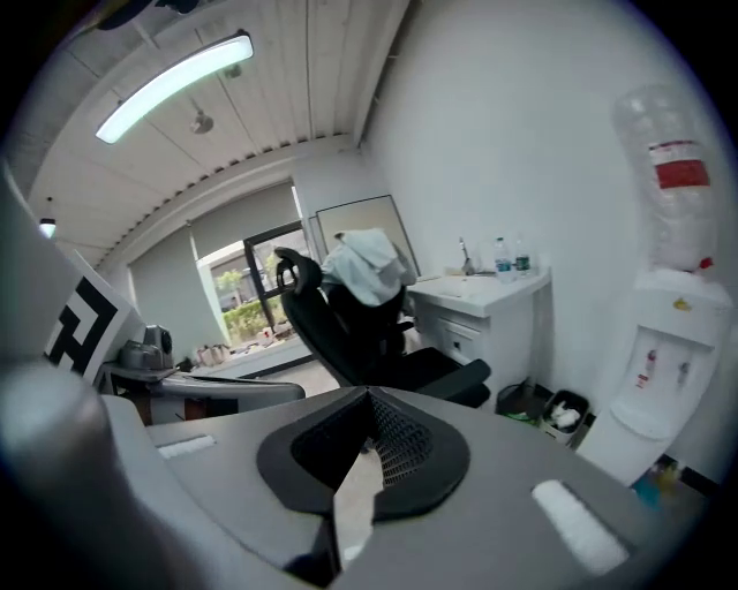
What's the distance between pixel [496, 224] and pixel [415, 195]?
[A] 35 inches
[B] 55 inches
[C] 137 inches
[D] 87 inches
[A] 35 inches
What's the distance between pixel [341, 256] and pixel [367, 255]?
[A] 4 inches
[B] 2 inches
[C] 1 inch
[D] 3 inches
[A] 4 inches
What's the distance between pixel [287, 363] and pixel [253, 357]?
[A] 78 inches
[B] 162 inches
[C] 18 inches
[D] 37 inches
[C] 18 inches
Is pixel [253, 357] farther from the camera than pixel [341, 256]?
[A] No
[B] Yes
[B] Yes
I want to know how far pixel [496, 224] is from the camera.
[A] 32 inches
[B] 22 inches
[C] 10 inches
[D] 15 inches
[A] 32 inches
